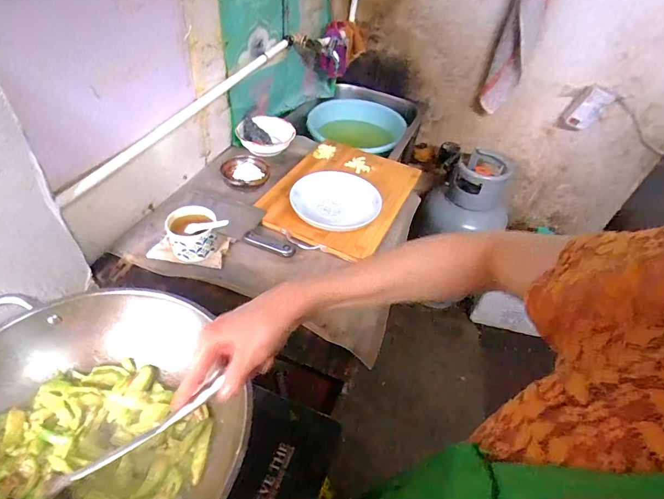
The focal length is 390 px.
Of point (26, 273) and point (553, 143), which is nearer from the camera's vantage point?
point (26, 273)

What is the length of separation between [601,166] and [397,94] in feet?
2.533

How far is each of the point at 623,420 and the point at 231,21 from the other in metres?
0.958

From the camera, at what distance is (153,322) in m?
0.535

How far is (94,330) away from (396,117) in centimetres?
117.7

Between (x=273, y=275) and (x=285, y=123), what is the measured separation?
19.29 inches

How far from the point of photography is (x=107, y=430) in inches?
19.09

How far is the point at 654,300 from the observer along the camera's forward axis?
21.1 centimetres

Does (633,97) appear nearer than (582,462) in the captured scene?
No

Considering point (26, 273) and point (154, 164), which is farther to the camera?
point (154, 164)

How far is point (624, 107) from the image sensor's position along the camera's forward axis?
4.162ft

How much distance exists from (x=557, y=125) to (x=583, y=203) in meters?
0.330

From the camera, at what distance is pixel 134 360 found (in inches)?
21.29

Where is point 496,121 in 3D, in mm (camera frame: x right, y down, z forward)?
(577, -450, 1379)

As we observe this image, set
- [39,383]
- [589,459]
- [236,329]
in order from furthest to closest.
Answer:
[39,383] > [236,329] > [589,459]

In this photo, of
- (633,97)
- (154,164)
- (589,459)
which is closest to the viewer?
(589,459)

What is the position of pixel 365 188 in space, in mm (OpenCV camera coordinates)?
(72, -134, 856)

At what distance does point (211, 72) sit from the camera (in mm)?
845

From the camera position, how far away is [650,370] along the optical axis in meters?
0.191

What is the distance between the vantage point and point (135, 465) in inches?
17.49

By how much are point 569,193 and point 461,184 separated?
19.17 inches

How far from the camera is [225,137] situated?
0.984 metres

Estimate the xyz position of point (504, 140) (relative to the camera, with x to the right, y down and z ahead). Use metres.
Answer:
(0.625, -0.396, 1.431)
